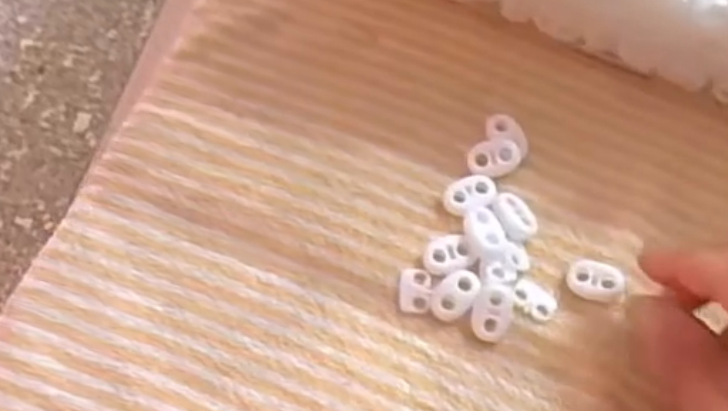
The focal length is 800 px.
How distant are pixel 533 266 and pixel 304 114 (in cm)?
11.7

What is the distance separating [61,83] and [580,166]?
0.76 metres

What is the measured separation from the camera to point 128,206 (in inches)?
13.00

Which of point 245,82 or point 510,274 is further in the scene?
point 245,82

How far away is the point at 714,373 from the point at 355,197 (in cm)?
15.2

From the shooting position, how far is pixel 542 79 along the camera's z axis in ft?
1.18

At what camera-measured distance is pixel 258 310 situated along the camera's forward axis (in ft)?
1.03

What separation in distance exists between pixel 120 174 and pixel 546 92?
18.8 cm

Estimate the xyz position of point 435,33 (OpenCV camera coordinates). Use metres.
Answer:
(0.033, -0.079, 0.368)

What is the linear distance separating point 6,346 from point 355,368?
0.431 ft

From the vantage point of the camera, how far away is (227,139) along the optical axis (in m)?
0.34

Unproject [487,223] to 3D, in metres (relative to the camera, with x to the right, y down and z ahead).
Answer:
(0.050, 0.007, 0.318)

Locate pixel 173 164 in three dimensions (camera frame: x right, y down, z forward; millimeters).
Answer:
(-80, -17, 339)

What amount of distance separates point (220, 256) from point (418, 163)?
0.298 ft

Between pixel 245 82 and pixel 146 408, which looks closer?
pixel 146 408

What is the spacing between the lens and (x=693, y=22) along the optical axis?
0.30 metres

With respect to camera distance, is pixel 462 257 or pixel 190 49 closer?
pixel 462 257

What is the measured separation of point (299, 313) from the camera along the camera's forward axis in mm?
312

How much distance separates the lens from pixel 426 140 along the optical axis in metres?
0.34

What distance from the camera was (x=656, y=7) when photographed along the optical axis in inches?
11.76

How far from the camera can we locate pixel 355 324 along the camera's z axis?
1.021 feet
